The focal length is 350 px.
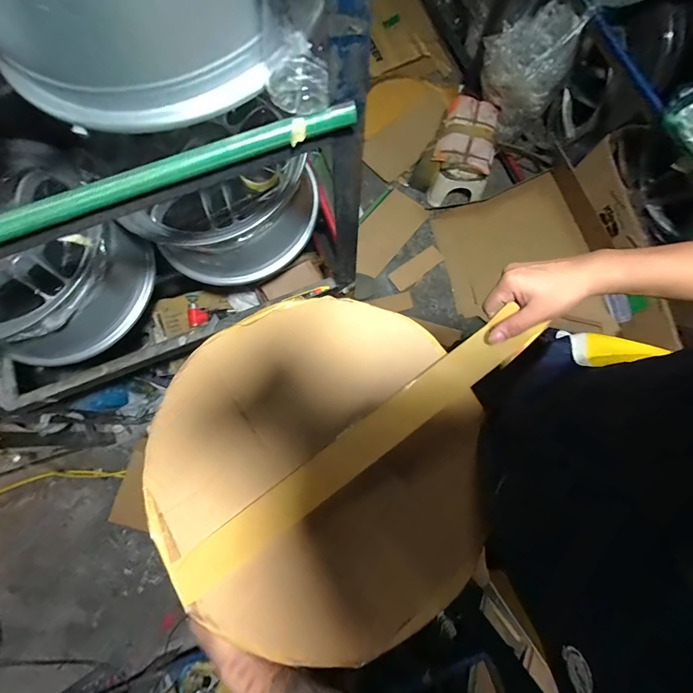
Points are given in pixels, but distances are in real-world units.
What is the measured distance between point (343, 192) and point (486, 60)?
1.256 metres

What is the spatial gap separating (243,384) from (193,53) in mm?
413

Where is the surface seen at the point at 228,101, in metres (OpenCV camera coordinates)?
(-0.142, -0.296, 0.422)

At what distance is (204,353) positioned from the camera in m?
0.458

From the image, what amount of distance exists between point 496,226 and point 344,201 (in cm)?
125.8

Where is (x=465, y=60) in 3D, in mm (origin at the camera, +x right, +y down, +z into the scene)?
(679, -1633, 1999)

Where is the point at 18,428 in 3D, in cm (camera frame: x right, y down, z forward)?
(-104.7, 26.3, 111.6)

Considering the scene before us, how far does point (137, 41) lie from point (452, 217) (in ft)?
4.993

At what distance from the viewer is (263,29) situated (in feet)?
1.158

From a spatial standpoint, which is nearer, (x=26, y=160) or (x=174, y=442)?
(x=174, y=442)

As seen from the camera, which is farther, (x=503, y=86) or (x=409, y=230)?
(x=409, y=230)

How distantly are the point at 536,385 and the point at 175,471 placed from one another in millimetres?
445

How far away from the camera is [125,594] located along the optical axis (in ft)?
4.641

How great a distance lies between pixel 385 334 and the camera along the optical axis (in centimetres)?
47.7

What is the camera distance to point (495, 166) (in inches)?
69.44

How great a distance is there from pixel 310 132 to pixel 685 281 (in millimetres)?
433

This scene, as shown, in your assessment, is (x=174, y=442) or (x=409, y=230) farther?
(x=409, y=230)

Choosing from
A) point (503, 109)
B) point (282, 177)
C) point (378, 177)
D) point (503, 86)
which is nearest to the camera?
point (282, 177)

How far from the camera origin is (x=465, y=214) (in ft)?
5.488

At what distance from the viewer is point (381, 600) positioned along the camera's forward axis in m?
0.391

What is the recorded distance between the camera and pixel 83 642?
53.79 inches

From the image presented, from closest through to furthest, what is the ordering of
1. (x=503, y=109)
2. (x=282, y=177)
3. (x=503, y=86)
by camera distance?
(x=282, y=177)
(x=503, y=86)
(x=503, y=109)

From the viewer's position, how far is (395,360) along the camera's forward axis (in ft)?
1.552
